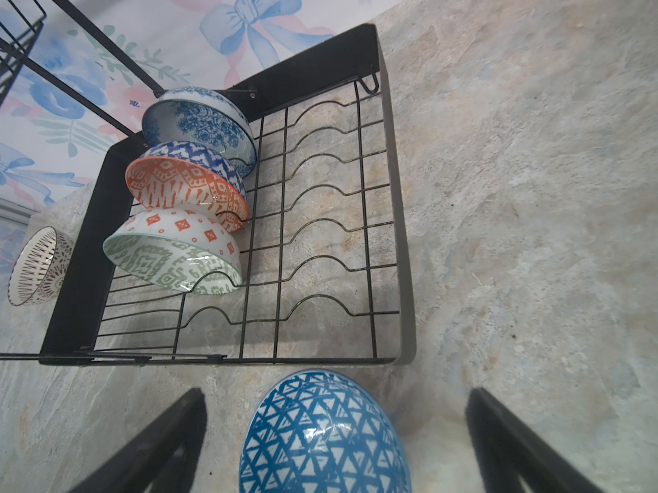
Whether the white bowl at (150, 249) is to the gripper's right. No.
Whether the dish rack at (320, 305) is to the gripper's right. No.
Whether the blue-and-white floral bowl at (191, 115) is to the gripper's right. No.
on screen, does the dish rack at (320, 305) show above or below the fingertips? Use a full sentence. The dish rack at (320, 305) appears above the fingertips in the photo.
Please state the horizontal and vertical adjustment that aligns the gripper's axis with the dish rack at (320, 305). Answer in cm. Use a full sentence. The in-plane displacement from the gripper axis to the dish rack at (320, 305) amounts to 1.3 cm to the left and 7.9 cm down.
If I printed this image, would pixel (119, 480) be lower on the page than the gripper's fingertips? Yes.
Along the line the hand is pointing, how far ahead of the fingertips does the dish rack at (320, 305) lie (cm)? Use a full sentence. In the pointing direction, the distance still to close between the jaws and the dish rack at (320, 305) is 15.2 cm.
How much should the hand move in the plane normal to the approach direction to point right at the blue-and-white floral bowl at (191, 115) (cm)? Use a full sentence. The alignment correction needed for the blue-and-white floral bowl at (191, 115) in the gripper's frame is 16.7 cm to the left and 7.1 cm up.
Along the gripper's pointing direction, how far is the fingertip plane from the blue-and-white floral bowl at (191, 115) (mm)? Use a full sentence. The approach depth from the fingertips to the blue-and-white floral bowl at (191, 115) is about 299 mm.
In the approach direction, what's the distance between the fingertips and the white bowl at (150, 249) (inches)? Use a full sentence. Along where the gripper points, the separation between its tips and the white bowl at (150, 249) is 7.8 in.
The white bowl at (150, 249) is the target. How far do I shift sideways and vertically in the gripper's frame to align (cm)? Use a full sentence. The alignment correction needed for the white bowl at (150, 249) in the end effector's frame is 19.1 cm to the left and 4.4 cm down.
